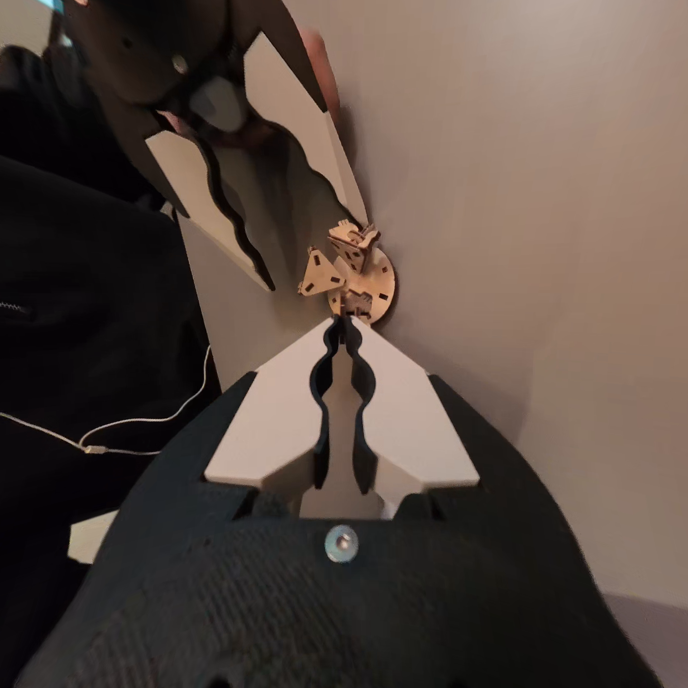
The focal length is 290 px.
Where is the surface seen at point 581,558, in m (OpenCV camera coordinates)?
(0.042, 0.038, 0.052)

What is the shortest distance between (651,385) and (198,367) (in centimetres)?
34.8

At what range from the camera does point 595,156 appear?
0.393ft

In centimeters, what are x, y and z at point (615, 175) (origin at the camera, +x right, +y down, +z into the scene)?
(11.0, -6.8, 11.7)

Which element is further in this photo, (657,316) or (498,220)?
(498,220)

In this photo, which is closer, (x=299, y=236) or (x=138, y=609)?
(x=138, y=609)

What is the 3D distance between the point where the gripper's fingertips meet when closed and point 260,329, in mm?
133

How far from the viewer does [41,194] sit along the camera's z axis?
0.932ft

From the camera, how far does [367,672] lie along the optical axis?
0.038 m

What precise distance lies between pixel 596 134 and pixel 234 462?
180 millimetres

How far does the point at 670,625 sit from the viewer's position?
0.119 metres

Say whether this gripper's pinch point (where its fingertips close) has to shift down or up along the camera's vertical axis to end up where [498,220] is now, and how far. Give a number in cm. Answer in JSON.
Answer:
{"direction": "up", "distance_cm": 4.6}

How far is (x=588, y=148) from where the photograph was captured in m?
0.121

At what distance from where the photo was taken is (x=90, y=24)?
0.418 ft

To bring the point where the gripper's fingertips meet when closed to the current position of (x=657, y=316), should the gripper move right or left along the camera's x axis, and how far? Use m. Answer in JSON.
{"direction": "right", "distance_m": 0.123}

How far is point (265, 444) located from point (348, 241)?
12.1cm

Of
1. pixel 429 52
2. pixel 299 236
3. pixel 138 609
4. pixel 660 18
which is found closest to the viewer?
pixel 138 609

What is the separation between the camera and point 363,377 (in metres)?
0.102

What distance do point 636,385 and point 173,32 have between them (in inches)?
9.87

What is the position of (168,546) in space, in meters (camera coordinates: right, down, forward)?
(-0.032, 0.037, 0.053)

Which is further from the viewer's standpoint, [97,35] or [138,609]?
[97,35]

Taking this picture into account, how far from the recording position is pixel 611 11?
0.113m

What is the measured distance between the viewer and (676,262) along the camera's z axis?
0.358 feet

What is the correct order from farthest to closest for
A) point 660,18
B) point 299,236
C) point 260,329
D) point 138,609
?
1. point 260,329
2. point 299,236
3. point 660,18
4. point 138,609

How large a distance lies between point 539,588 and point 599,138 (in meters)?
0.161

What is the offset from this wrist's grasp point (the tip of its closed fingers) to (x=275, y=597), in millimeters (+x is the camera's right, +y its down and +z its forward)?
(-10, 53, -109)

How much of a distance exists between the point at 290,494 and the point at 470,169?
6.60 inches
